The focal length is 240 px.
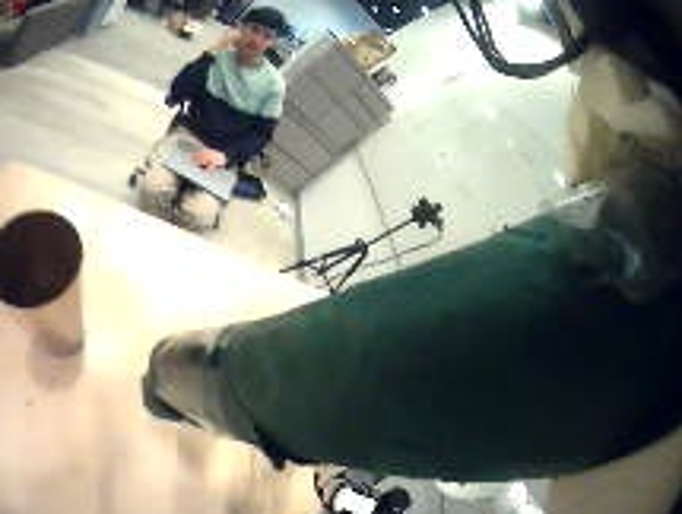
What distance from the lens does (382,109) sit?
2.016 m

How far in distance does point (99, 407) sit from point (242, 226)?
1.679 m

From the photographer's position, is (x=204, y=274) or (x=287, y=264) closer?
(x=204, y=274)

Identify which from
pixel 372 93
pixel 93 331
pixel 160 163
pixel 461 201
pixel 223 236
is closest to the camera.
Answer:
pixel 93 331

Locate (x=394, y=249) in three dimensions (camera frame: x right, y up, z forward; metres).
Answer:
(0.357, 0.056, 1.592)

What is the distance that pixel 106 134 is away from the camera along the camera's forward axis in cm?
104.3

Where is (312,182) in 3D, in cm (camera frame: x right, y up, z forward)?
(-28.7, 81.0, 253.3)

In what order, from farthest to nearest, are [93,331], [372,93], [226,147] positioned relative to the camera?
[372,93], [226,147], [93,331]

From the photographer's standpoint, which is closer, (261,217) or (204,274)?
(204,274)

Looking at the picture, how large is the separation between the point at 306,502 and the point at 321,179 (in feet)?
8.166

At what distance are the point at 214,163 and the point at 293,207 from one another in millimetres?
1613

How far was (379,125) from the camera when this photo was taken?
2.151 meters

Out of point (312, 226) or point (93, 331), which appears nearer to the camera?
point (93, 331)

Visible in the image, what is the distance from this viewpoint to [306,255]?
212.6 cm

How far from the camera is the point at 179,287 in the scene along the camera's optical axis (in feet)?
1.512

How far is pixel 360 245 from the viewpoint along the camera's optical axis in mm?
1182

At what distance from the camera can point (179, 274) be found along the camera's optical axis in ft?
1.562

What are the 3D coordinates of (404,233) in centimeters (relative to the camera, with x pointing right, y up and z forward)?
(42.3, 16.2, 160.4)

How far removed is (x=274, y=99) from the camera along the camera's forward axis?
98.6 centimetres

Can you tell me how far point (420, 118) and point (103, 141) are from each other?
239.1 cm

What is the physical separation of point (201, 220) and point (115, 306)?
614 mm

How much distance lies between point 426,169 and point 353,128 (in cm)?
86.5

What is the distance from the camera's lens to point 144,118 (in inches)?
54.53
